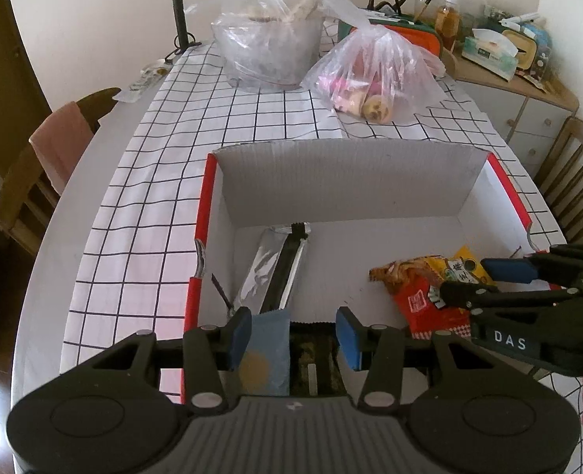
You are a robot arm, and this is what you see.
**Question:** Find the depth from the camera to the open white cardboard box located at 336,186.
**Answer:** It's roughly 0.277 m from the lens.

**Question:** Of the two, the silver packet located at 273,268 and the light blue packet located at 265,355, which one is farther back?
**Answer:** The silver packet.

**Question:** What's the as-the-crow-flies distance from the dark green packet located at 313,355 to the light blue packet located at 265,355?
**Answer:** 0.037 m

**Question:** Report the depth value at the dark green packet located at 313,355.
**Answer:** 0.220 m, roughly.

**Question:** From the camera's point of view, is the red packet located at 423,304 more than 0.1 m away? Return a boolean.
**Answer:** True

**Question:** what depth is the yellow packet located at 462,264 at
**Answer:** Roughly 0.204 m.

